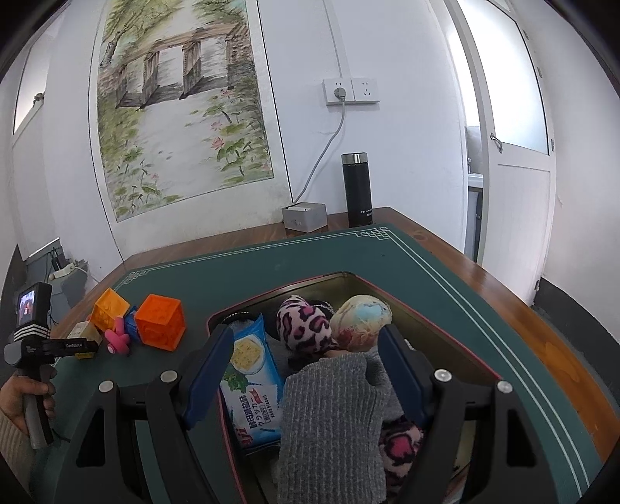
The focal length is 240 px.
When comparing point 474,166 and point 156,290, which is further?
point 474,166

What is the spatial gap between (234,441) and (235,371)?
0.171 feet

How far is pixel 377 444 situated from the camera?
0.282 ft

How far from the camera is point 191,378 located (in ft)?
0.232

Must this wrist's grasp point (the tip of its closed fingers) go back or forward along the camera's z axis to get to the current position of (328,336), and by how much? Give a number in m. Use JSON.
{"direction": "forward", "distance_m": 0.049}

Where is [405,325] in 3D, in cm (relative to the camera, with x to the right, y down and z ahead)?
(9.6, 5.8, 20.7)

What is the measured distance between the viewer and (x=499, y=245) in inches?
28.88

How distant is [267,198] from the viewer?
730mm

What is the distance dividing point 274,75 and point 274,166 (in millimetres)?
307

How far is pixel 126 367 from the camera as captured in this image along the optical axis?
241 mm

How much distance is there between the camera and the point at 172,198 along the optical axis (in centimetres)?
70.3

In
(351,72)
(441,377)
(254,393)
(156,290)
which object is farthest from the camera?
(351,72)

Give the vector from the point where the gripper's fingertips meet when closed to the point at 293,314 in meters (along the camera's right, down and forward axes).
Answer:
(-0.010, 0.003, 0.057)

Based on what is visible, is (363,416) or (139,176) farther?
(139,176)

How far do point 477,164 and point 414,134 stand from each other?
1134mm

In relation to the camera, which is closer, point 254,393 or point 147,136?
point 254,393

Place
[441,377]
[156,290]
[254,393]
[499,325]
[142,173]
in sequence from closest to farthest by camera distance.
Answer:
[441,377] < [254,393] < [499,325] < [156,290] < [142,173]

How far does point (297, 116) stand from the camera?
62.5 cm

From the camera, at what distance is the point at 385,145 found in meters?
0.673

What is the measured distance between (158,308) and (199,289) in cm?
15.5

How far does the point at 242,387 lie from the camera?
0.146 m

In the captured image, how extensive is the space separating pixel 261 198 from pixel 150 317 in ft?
1.818

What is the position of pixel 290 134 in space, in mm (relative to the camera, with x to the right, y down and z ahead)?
(-46, -396, 649)

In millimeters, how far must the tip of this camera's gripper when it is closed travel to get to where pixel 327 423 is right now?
55

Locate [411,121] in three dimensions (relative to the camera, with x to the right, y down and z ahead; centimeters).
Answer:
(35.6, -48.0, 63.5)

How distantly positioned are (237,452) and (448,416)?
0.425 ft

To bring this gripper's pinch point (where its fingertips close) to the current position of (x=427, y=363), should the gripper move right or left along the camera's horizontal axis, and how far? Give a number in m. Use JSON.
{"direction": "right", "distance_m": 0.046}
